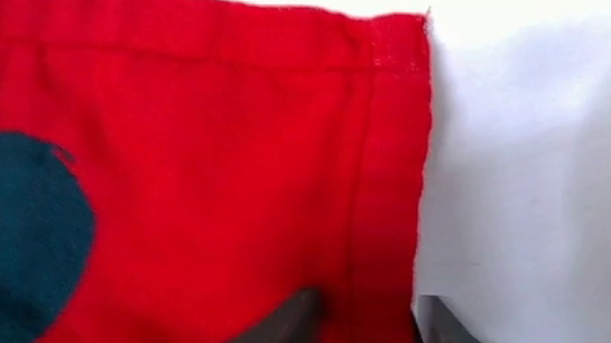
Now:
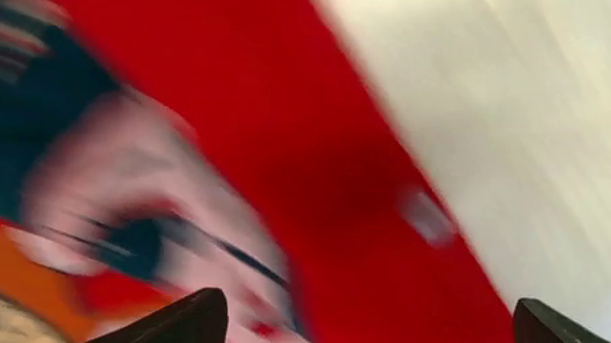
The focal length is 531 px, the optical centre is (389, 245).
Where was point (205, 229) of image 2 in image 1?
out of view
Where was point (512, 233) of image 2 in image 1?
out of view
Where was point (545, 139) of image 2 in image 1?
out of view
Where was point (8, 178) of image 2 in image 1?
out of view
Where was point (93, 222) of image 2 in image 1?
out of view
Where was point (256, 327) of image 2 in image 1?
out of view
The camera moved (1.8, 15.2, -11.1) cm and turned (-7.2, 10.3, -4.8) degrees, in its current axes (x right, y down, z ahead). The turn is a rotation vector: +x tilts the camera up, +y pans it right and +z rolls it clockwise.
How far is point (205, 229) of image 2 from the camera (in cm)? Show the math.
Same point in image 1: out of view, so can't triangulate
Depth ≈ 30.0 cm
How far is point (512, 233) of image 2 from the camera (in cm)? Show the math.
Same point in image 1: out of view, so can't triangulate
Depth ≈ 33.8 cm
